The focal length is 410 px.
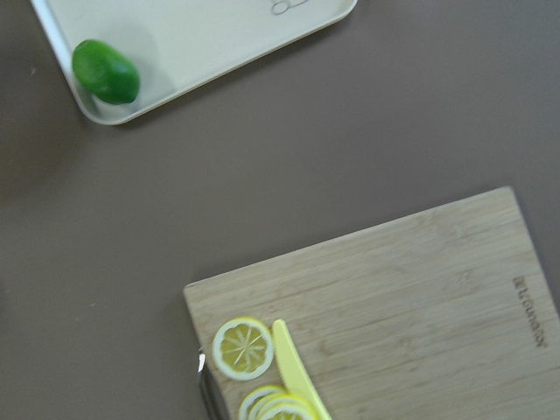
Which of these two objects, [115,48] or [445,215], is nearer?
[445,215]

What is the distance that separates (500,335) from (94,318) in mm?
399

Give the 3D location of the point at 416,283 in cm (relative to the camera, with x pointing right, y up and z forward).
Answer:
(13.1, -6.9, 39.0)

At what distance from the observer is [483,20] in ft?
1.339

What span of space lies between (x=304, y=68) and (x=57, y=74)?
260 millimetres

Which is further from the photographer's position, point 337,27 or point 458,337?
point 337,27

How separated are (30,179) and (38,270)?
0.096 m

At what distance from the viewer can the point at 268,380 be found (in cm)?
39.0

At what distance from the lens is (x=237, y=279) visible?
1.310ft

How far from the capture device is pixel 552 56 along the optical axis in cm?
40.2

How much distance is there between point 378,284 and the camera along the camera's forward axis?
1.286 ft

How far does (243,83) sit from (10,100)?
25.1 cm

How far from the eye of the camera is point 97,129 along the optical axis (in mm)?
425

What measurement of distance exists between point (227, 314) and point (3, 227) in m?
0.254

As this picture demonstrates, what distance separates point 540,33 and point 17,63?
54.1cm

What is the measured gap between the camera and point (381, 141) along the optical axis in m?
0.409

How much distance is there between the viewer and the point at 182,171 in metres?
0.419

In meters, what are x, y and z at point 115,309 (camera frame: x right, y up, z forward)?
(-0.168, -0.099, 0.415)

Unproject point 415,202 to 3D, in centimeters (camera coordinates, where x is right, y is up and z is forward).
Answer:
(13.4, 1.0, 40.5)

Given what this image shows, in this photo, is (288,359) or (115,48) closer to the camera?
(288,359)

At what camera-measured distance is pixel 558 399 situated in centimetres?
37.7
